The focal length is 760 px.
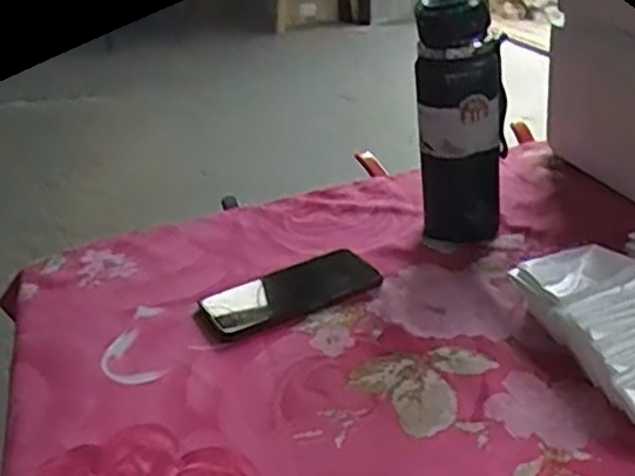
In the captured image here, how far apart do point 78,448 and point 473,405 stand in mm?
287

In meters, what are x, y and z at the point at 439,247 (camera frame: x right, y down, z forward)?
(0.119, 0.010, 0.743)

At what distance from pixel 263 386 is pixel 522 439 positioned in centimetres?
19.6

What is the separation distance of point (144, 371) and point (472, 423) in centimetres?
26.5

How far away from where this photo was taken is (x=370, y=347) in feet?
2.038

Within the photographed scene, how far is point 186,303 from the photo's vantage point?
0.693m

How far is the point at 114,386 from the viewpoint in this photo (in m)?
0.608

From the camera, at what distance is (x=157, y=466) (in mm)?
531

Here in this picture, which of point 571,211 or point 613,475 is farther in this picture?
point 571,211

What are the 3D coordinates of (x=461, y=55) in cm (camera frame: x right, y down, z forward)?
(12.8, -16.1, 67.0)

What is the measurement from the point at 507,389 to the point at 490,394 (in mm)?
15

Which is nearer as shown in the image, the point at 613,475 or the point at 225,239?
the point at 613,475

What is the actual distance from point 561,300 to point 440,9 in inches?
10.72

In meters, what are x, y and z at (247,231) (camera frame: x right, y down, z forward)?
(-0.073, -0.007, 0.793)

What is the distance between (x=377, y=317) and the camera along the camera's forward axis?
2.139ft

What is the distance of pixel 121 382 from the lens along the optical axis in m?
0.612

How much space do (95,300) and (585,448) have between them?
1.443 ft

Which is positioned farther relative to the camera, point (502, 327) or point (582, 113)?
point (582, 113)

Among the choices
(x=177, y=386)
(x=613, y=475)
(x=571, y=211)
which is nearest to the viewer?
(x=613, y=475)

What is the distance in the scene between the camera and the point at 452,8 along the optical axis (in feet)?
2.159

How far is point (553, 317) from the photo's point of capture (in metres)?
0.582

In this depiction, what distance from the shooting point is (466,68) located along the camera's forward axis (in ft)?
2.215

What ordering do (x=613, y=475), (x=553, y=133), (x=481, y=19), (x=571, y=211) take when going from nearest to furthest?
(x=613, y=475) → (x=481, y=19) → (x=571, y=211) → (x=553, y=133)
